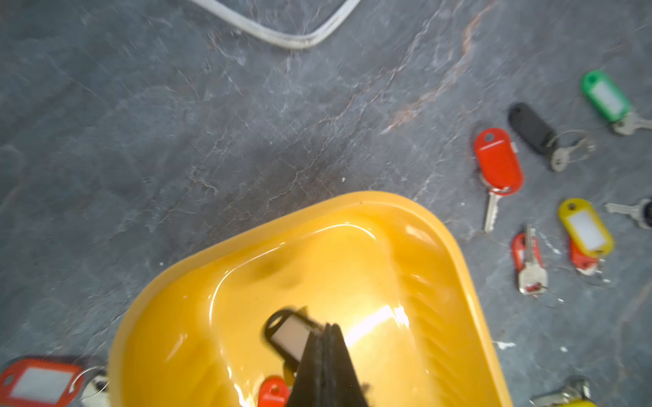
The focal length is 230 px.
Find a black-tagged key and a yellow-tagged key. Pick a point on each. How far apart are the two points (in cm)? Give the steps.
Black-tagged key: pixel (530, 128), depth ≈ 18.4 cm
Yellow-tagged key: pixel (592, 238), depth ≈ 18.5 cm
Difference in the image plane ≈ 9.8 cm
Depth difference = 18.5 - 18.4 = 0.1 cm
Straight-line distance = sqrt(difference in the image plane^2 + depth difference^2) = sqrt(9.8^2 + 0.1^2) = 9.8 cm
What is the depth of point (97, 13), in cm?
14.7
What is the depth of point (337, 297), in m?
0.165
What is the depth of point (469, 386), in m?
0.139
